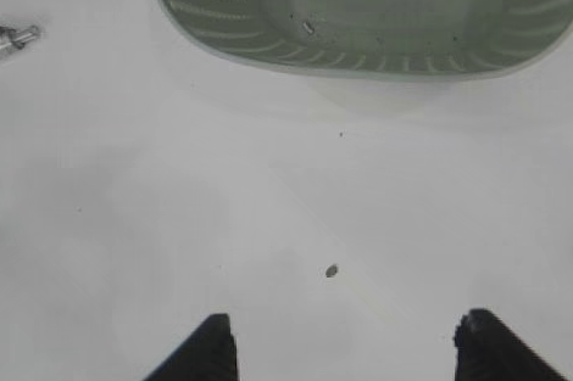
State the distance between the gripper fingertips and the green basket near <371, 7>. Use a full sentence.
Right now, the green basket near <371, 7> is 20.5 cm from the gripper tips.
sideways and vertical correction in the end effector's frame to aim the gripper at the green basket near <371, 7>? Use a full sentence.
To line the gripper up with the green basket near <371, 7> in its own frame, it should move 1.8 cm to the right and 4.0 cm up.
